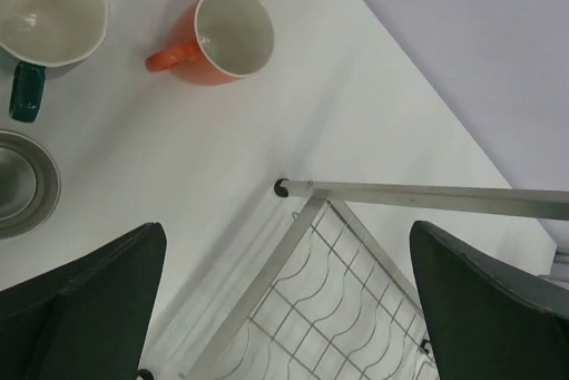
Measure the width of the mug seen at (222, 41) from the image. I need it in cm. Roughly is fine. Answer: 11
